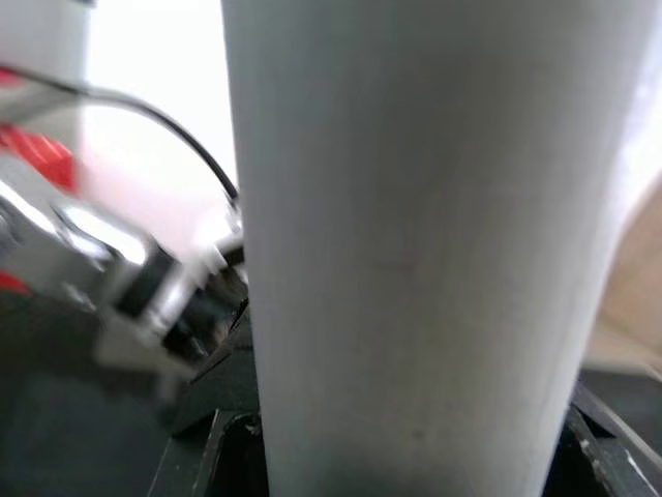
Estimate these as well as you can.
Input: Range to the leg at (414, 249)?
Output: around 46mm
Input: Guess how far pixel (144, 252) is from the lens.
Output: around 241mm
Input: How far is pixel (72, 258) from me, looking through this camera?
Output: around 226mm
Input: How far away does pixel (77, 367) sit from the point where this was shot?
Output: around 290mm
Input: dist the leg at (414, 249) to pixel (103, 310)?
Output: around 238mm
Input: Is pixel (175, 329) nearer than 600mm to the camera or not?
Output: yes
Input: Compute the depth of pixel (103, 310) in camera coordinates.
Output: around 236mm
Input: What's the camera's distance to pixel (96, 459)?
Output: around 241mm
